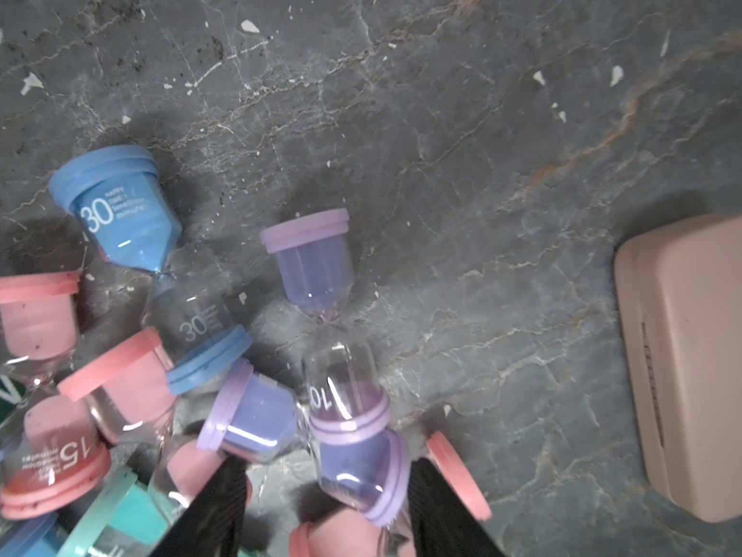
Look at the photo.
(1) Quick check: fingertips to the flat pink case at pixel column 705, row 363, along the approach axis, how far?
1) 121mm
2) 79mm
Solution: 2)
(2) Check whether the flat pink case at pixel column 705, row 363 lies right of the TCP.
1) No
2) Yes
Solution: 2)
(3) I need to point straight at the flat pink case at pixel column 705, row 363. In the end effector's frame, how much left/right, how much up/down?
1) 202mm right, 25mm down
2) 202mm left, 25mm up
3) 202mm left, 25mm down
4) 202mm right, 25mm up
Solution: 1)
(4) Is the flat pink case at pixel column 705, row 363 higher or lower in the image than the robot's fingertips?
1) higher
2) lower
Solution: 1)
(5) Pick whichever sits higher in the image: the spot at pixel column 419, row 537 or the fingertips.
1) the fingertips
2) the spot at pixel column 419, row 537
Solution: 1)
